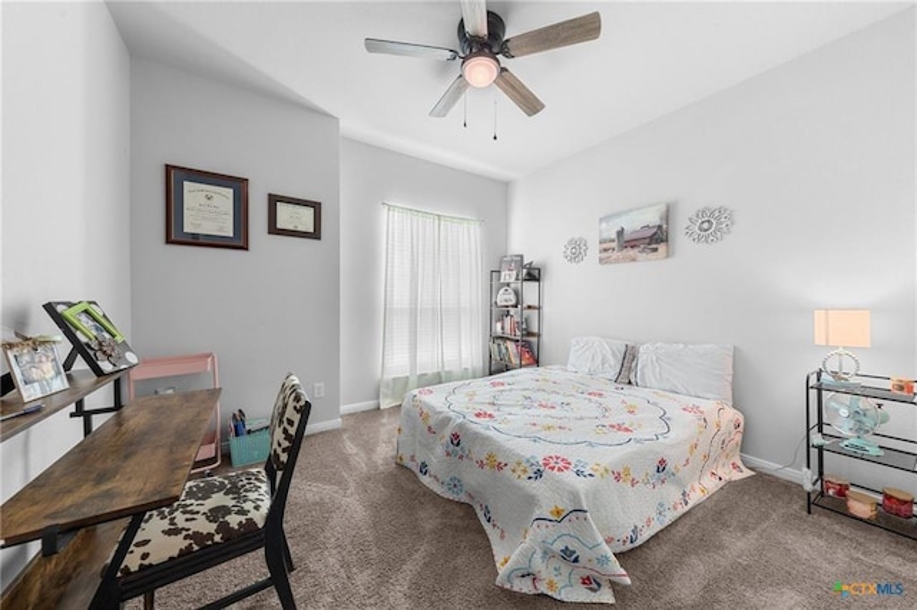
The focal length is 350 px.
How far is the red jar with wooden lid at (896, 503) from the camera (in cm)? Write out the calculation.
Edge pixels: (882, 503), (914, 503)
Physical size ≈ 16.8 cm
Size in the image = 914 - 882 = 32 px
Distance from the camera = focal length * physical size / size in the image = 350 * 16.8 / 32 = 183.8 cm
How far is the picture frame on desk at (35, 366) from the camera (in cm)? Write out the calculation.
Edge pixels: (29, 337), (43, 398)
Physical size ≈ 16.2 cm
Size in the image = sqrt((43 - 29)^2 + (398 - 337)^2) = 63 px
Distance from the camera = focal length * physical size / size in the image = 350 * 16.2 / 63 = 90.0 cm
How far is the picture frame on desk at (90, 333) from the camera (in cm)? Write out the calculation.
Edge pixels: (42, 306), (138, 363)
Physical size ≈ 37.6 cm
Size in the image = sqrt((138 - 42)^2 + (363 - 306)^2) = 112 px
Distance from the camera = focal length * physical size / size in the image = 350 * 37.6 / 112 = 117.5 cm
